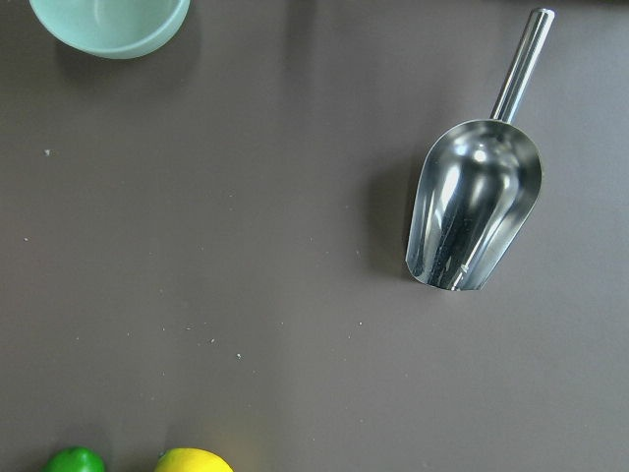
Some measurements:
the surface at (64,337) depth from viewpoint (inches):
16.2
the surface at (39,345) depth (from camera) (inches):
16.2
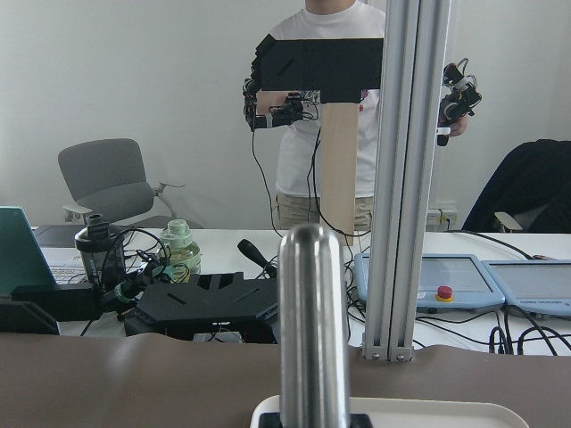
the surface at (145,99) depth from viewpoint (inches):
91.5
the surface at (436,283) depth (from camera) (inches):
35.6
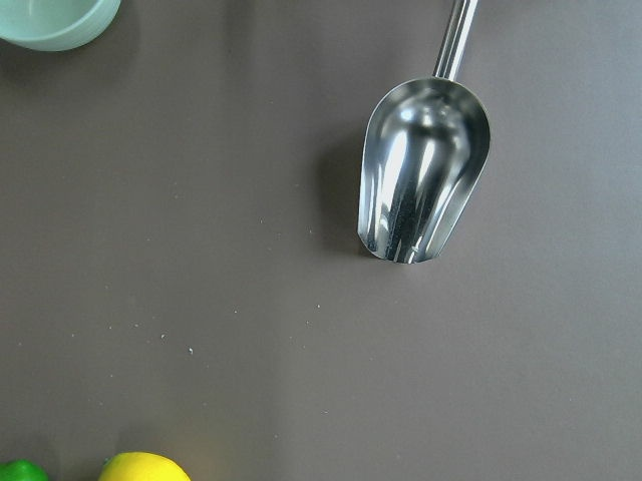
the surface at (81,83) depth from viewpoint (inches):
16.3
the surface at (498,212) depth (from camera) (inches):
15.5
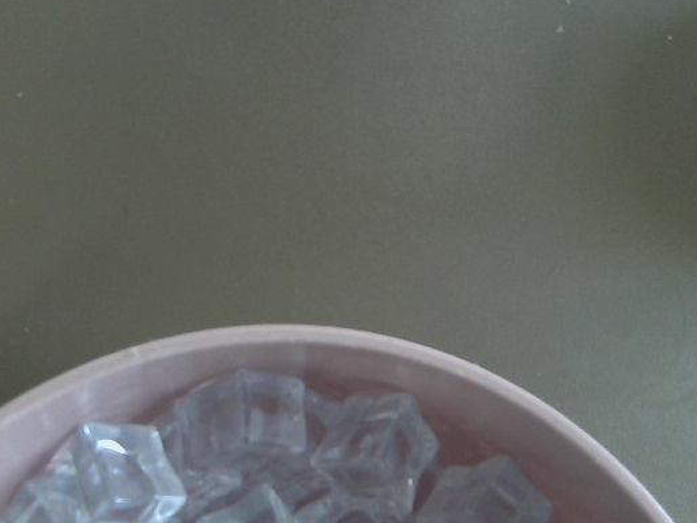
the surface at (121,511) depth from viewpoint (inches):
5.8
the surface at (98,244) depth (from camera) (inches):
8.8
